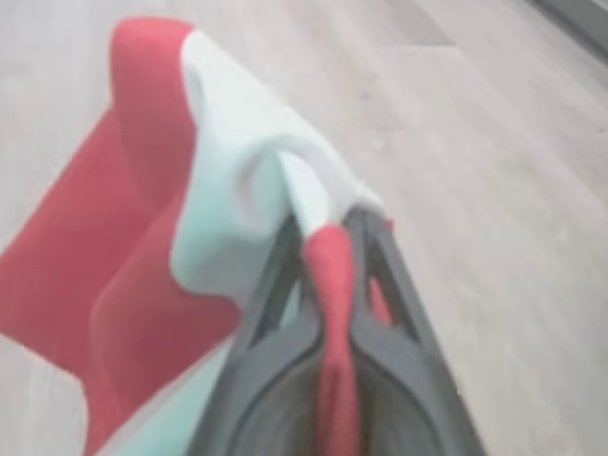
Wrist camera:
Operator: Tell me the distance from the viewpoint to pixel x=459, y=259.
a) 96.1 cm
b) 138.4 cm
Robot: a) 96.1 cm
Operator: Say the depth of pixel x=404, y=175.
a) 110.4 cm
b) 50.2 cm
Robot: a) 110.4 cm
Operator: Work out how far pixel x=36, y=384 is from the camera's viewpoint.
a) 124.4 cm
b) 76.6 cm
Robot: b) 76.6 cm
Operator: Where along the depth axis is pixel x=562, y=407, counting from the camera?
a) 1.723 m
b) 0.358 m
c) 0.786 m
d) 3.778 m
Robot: c) 0.786 m
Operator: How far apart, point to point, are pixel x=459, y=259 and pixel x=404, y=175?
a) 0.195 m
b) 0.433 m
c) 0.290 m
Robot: a) 0.195 m
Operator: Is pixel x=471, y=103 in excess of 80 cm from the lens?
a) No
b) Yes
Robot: b) Yes
